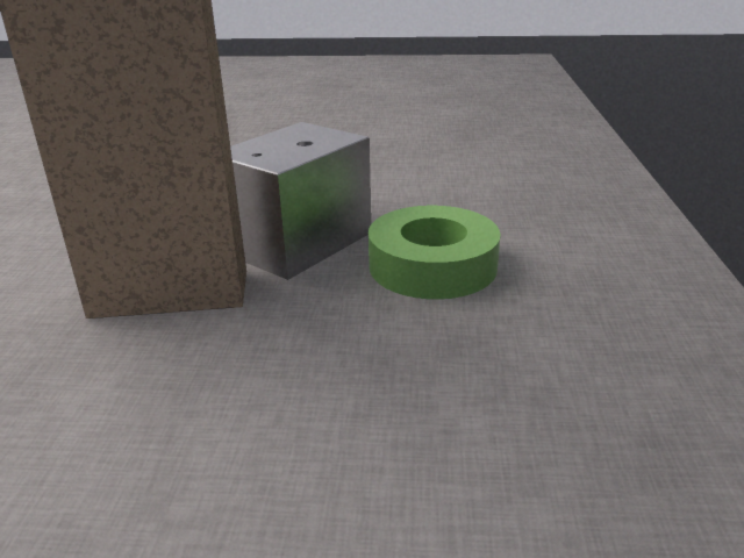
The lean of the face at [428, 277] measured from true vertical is 0 degrees.
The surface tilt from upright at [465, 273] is 0 degrees.
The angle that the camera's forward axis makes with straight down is 60 degrees.
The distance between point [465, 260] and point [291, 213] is 3.3 in.
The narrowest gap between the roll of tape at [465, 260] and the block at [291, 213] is 0.7 in.
